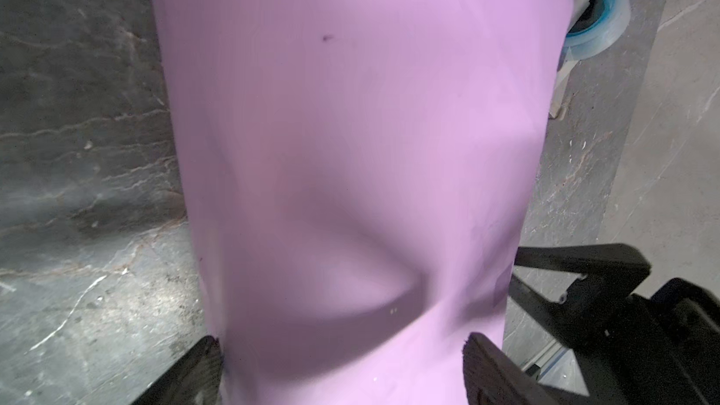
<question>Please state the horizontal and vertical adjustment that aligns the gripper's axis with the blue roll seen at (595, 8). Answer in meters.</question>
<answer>0.17 meters right; 0.10 meters up.</answer>
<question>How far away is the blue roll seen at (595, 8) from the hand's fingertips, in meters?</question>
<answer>0.25 meters.</answer>
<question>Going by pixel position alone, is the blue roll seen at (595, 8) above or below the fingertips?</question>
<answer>Above.</answer>
